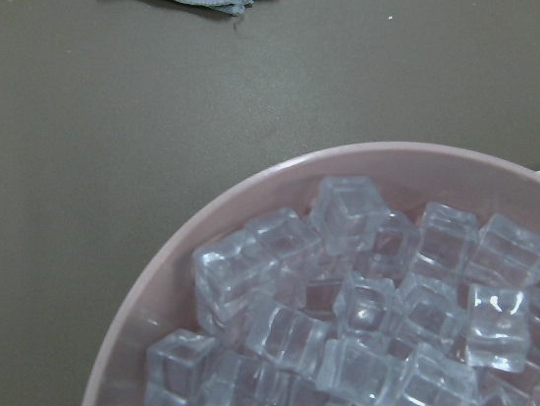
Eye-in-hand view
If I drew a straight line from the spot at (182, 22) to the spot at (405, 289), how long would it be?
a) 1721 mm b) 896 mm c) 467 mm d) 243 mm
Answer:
d) 243 mm
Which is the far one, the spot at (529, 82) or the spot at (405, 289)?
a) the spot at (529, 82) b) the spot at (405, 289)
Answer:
a) the spot at (529, 82)
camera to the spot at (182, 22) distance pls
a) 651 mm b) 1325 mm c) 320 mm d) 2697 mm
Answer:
c) 320 mm
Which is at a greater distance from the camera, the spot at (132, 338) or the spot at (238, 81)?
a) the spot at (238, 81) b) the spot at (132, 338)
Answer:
a) the spot at (238, 81)
